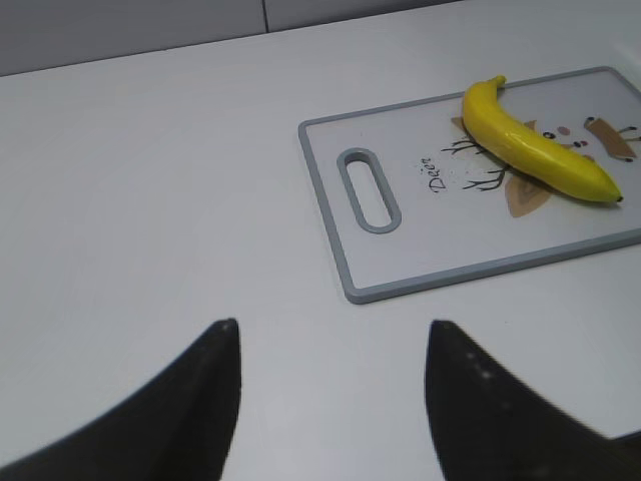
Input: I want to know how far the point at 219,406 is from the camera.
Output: 9.9 centimetres
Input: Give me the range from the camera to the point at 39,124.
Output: 54.9 centimetres
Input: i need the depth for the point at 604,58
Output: 57.7 centimetres
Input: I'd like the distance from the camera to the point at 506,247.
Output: 40.7 centimetres
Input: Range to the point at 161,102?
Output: 56.6 centimetres
